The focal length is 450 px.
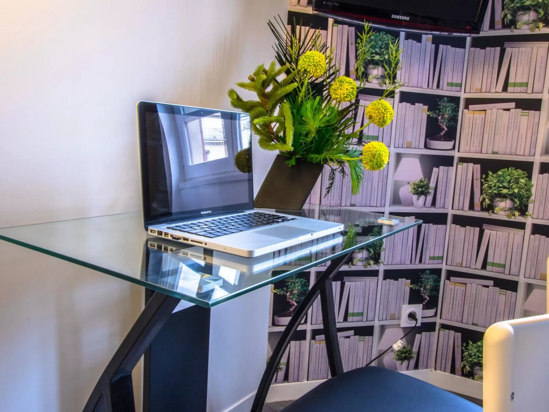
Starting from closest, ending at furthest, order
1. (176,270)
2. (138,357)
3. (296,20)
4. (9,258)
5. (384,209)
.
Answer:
(176,270) → (138,357) → (9,258) → (296,20) → (384,209)

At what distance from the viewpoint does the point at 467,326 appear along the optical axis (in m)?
2.36

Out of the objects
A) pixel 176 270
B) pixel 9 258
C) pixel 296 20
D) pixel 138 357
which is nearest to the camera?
pixel 176 270

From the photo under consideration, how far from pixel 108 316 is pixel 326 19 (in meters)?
1.49

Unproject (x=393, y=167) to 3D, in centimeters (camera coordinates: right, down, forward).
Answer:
(59, -19, 222)

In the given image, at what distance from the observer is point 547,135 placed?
7.05ft

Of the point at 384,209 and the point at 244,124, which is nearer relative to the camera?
the point at 244,124

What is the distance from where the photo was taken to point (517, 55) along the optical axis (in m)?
2.15

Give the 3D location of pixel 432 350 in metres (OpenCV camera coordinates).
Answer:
(0.86, 0.78, 2.45)

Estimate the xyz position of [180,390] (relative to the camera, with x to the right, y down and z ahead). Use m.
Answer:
(-0.29, 0.57, 1.41)

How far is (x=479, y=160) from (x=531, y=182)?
0.26 metres

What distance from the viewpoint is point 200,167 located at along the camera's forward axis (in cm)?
118

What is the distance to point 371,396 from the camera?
3.64 feet

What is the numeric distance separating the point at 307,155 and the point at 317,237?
0.44m

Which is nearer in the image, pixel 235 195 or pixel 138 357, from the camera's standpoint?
pixel 138 357

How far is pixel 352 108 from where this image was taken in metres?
1.46

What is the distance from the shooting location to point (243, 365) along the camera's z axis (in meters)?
1.95

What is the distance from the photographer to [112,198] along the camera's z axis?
128 centimetres

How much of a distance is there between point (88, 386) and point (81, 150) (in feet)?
2.19

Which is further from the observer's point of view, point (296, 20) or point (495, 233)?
point (495, 233)

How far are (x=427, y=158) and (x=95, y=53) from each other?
1.67 metres

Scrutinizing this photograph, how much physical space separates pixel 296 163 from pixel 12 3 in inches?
33.5

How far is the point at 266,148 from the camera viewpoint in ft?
4.34
